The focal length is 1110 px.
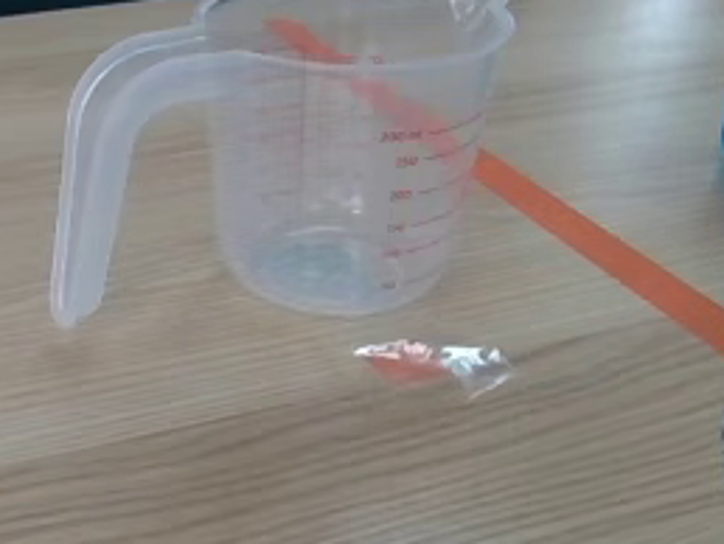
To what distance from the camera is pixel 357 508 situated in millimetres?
275

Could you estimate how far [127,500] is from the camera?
27.1 centimetres

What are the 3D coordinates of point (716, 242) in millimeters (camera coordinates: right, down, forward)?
(123, -9, 418)

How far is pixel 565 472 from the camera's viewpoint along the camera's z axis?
294 mm

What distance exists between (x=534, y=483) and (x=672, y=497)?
3.4 centimetres

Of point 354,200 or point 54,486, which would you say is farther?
point 354,200

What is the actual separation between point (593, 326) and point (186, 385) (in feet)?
0.427

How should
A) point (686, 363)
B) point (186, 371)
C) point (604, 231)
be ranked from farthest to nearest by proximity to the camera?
1. point (604, 231)
2. point (686, 363)
3. point (186, 371)

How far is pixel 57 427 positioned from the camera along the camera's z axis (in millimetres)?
295

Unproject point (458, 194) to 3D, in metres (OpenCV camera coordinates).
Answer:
(0.028, -0.023, 0.349)

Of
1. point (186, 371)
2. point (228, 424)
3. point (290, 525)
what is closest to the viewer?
point (290, 525)

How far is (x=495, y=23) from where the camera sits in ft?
1.100

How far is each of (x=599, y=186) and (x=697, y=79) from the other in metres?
0.146

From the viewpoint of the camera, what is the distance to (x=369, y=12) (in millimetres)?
367

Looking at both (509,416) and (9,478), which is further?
(509,416)

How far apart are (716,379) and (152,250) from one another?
0.186 metres

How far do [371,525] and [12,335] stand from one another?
136 mm

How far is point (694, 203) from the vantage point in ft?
1.463

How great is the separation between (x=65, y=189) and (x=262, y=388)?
0.080 m

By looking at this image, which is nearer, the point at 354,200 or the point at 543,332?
the point at 354,200

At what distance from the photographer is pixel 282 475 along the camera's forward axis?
285 mm

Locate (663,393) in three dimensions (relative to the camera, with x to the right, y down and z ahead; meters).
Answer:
(0.085, 0.036, 0.331)

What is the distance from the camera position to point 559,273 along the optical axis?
389 mm
